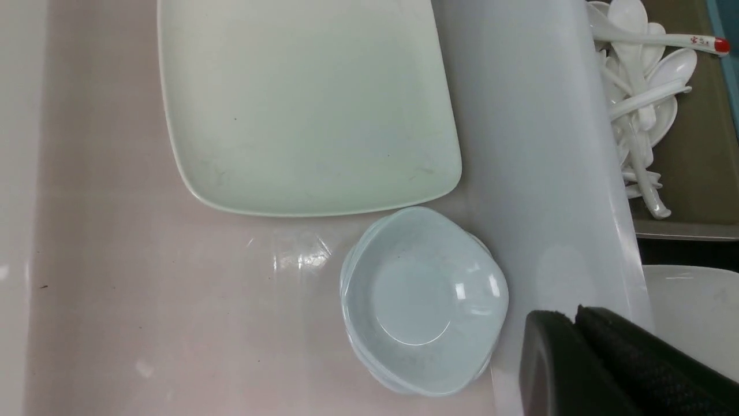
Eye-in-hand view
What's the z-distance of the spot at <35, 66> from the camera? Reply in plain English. The spot at <35, 66> appears at a camera distance of 36.7cm.
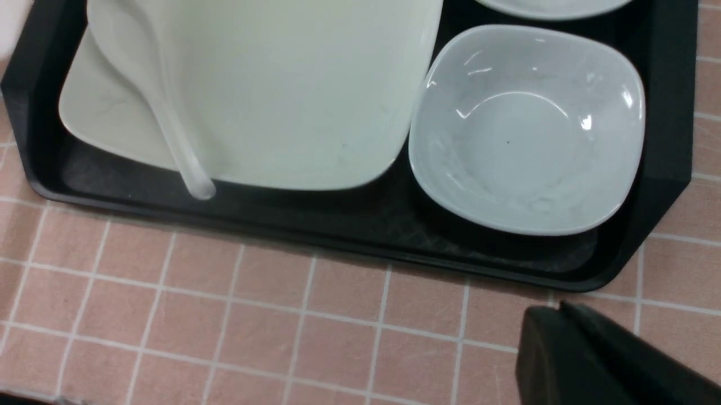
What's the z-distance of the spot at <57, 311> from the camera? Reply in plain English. The spot at <57, 311> appears at a camera distance of 34.3cm.
